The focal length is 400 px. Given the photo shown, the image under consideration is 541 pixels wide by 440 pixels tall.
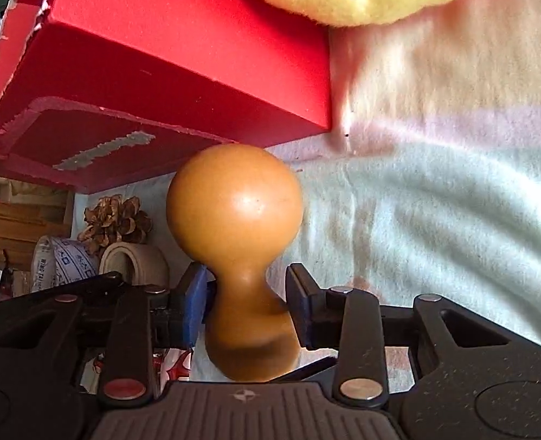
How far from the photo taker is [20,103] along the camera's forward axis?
144 millimetres

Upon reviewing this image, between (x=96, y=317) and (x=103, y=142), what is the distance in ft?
0.47

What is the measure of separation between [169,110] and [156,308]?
92mm

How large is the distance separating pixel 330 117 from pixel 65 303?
0.14m

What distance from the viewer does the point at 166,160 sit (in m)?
0.24

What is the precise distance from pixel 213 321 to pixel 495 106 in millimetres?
125

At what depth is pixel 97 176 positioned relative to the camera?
0.922 ft

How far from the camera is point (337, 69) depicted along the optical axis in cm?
17.6

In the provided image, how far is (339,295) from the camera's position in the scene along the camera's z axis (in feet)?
0.34

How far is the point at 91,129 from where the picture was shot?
0.18 meters

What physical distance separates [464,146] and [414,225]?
0.117 ft

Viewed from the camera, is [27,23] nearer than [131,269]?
No

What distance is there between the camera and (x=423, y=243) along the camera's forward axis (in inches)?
5.76

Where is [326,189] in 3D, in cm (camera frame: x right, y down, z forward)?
(2.5, -1.3, 17.7)

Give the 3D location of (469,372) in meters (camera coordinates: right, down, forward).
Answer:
(0.035, 0.027, 0.061)

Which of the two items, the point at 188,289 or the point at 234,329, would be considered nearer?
the point at 188,289

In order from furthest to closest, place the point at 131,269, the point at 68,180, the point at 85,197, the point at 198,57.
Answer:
the point at 85,197 → the point at 68,180 → the point at 131,269 → the point at 198,57

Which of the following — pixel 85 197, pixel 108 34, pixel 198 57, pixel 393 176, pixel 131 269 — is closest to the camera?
pixel 108 34

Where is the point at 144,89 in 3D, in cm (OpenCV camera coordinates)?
(-4.6, -4.8, 13.9)

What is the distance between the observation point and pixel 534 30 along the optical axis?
0.370 feet

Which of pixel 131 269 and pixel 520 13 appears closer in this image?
pixel 520 13

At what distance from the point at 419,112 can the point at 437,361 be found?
4.29 inches

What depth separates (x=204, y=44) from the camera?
130mm
